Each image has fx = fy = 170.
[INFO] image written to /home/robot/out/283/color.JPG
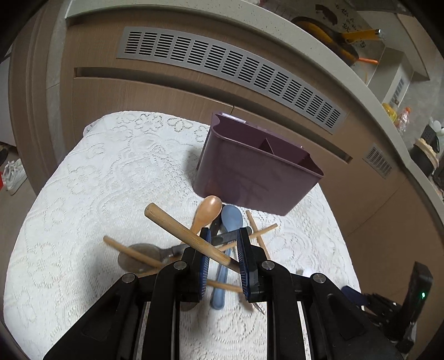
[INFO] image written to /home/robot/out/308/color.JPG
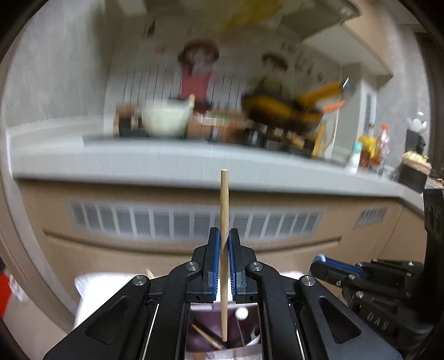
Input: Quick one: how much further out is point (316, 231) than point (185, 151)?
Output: Looks like 15.3 cm.
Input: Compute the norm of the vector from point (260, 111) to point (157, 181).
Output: Approximately 38.0 cm.
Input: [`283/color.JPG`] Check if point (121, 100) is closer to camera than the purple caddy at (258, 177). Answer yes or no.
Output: no
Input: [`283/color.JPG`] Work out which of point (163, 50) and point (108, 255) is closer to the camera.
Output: The nearer one is point (108, 255).
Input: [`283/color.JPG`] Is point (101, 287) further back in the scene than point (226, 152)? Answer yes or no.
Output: no
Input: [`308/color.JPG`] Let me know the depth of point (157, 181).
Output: Depth: 24.2 cm.
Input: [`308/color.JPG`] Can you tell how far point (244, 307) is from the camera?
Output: It's 22.7 cm away.
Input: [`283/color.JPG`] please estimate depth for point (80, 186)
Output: Somewhere near 18.1 cm.
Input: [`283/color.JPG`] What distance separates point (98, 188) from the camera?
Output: It's about 19.4 cm away.
